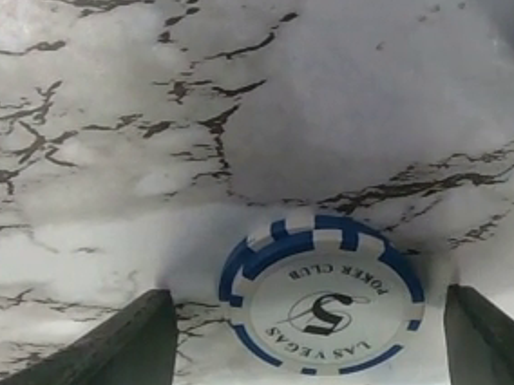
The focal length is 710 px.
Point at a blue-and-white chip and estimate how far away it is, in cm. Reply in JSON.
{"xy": [321, 295], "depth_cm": 14.6}
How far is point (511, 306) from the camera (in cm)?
15.6
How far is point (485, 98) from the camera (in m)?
0.12
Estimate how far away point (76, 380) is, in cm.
9.5
